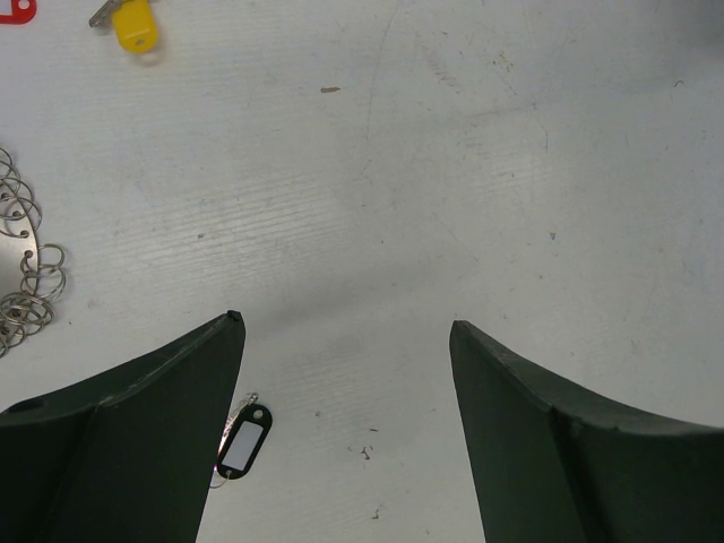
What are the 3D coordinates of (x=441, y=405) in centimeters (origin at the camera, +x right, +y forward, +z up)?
(5.6, 30.3, -8.8)

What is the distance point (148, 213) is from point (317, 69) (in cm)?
13.8

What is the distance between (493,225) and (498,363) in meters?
0.223

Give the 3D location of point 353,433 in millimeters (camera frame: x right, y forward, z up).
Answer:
(-4, 291, -103)

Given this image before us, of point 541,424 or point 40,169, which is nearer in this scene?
point 541,424

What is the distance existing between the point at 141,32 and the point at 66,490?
0.261m

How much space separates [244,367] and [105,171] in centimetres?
14.2

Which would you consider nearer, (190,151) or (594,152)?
(190,151)

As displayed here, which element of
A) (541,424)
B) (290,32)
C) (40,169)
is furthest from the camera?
(290,32)

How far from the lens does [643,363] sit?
0.336 metres

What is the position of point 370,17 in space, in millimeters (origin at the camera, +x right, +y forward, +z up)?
(7, 290, 170)

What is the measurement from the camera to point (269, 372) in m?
0.280

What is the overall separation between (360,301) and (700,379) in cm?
28.2

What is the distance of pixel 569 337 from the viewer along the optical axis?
0.322 meters

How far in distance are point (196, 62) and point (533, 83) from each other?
0.228 metres

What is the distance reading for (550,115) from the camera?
1.041 feet

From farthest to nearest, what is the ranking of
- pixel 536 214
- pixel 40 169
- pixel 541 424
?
1. pixel 536 214
2. pixel 40 169
3. pixel 541 424

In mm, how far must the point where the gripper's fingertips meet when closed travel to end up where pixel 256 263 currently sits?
143

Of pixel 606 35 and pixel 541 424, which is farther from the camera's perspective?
pixel 606 35

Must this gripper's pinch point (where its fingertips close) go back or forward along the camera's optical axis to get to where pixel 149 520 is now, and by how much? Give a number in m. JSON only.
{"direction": "back", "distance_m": 0.061}

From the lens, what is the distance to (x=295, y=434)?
11.16 inches

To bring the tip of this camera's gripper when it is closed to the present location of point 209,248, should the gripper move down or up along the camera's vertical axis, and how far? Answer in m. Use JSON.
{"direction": "up", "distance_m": 0.034}

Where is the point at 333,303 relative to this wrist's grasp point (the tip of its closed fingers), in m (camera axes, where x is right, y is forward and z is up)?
(-0.012, 0.138, 0.000)

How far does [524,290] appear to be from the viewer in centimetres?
31.5

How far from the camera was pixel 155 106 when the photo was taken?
0.264m

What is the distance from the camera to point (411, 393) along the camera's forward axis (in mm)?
299

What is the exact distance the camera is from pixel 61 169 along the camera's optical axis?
0.833 feet
